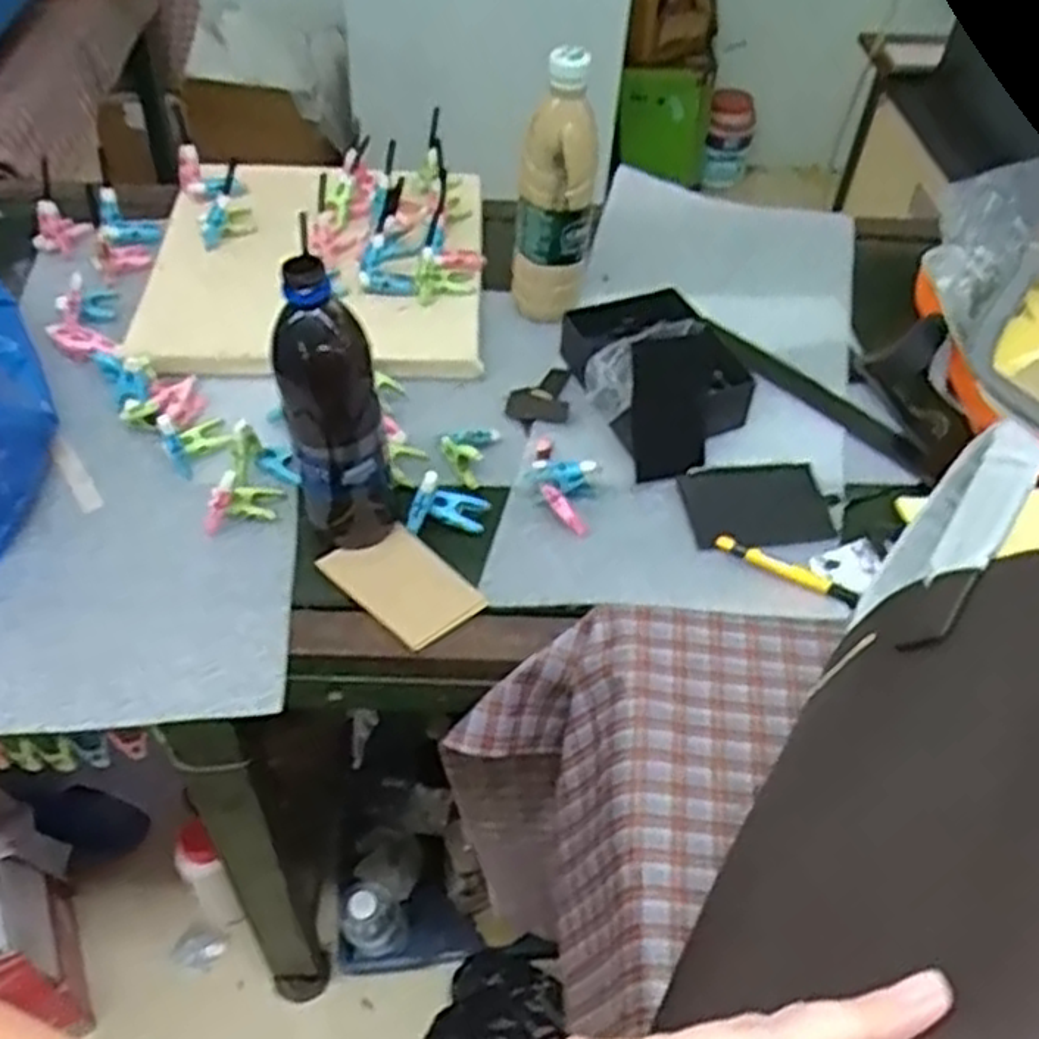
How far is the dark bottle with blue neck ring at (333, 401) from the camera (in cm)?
65.2
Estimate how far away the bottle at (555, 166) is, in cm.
83.7
